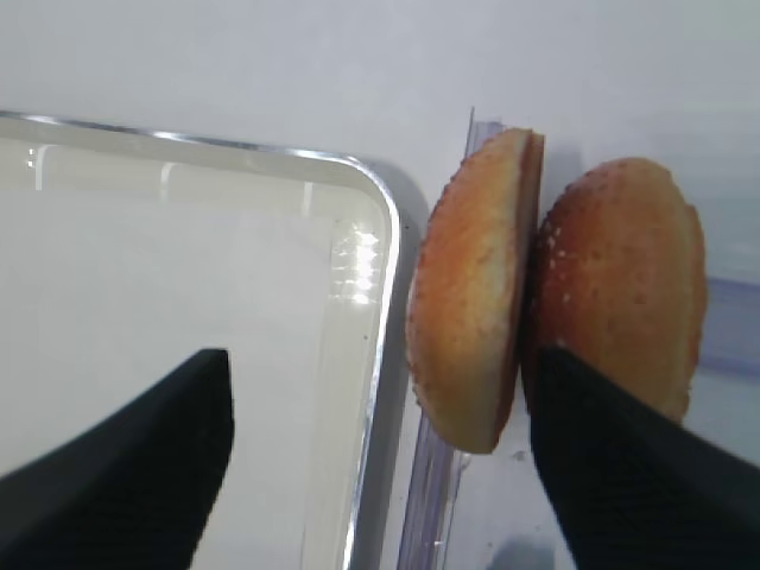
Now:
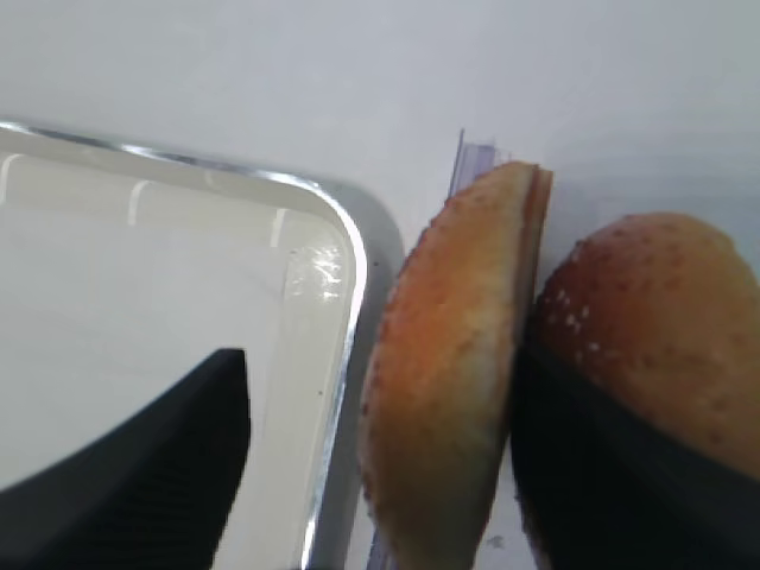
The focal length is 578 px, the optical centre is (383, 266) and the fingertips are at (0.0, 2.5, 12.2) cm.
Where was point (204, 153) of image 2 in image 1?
[243, 137]
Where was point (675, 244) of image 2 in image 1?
[622, 175]
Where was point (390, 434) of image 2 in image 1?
[431, 329]
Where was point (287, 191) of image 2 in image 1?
[331, 167]
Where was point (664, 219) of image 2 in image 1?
[622, 161]
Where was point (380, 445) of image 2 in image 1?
[425, 339]
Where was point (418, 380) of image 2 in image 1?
[450, 288]
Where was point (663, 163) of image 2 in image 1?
[635, 129]
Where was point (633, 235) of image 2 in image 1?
[597, 173]
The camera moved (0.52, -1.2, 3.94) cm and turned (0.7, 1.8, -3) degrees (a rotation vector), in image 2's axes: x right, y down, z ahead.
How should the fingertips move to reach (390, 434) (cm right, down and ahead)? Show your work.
In image 1: (431, 329)
Lens distortion: small
Corrected for the turn = (431, 329) rotated by (-0.7, -1.8, 3) degrees = (409, 338)
Disparity in y = 338 - 434 = -96 px
Pixels from centre = 338 - 266 = 72 px
Depth = (focal length * move down - pixels from centre * move ahead) / disparity = (578 * (-1.2) - 72 * 3.94) / (-96) = (-693.6 - 283.68) / (-96) = -977.28 / (-96) = 10.2 cm
Right of the camera = (x - centre x) * depth / focal length = (390 - 383) * 10.2 / 578 = 0.1 cm
Down from the camera = (y - centre y) * depth / focal length = (434 - 266) * 10.2 / 578 = 3.0 cm
Offset = (right, down, depth) - fingertips = (0.1, 3.0, 10.2) - (0.0, 2.5, 12.2) = (0.1, 0.5, -2.0) cm
Between the fingers? yes
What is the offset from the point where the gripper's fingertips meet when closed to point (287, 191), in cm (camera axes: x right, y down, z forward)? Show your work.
In image 1: (331, 167)
Lens distortion: small
Corrected for the turn = (331, 167) rotated by (-0.7, -1.8, 3) degrees = (318, 171)
Disparity in x = 318 - 287 = 31 px
Pixels from centre = 318 - 383 = -65 px
Depth = (focal length * move right - pixels from centre * move ahead) / disparity = (578 * 0.52 - (-65) * 3.94) / 31 = (300.56 - (-256.1)) / 31 = 556.66 / 31 = 18.0 cm
Right of the camera = (x - centre x) * depth / focal length = (287 - 383) * 18.0 / 578 = -3.0 cm
Down from the camera = (y - centre y) * depth / focal length = (191 - 266) * 18.0 / 578 = -2.3 cm
Offset = (right, down, depth) - fingertips = (-3.0, -2.3, 18.0) - (0.0, 2.5, 12.2) = (-3.0, -4.8, 5.8) cm
Between the fingers? no
